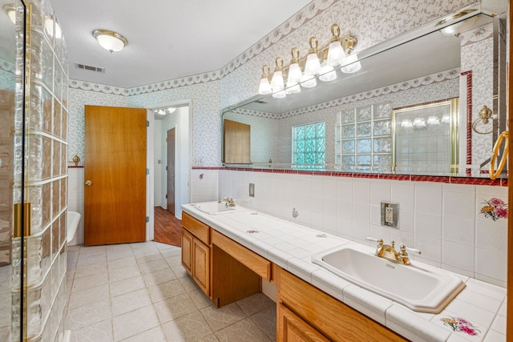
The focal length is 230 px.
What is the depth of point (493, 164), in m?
0.71
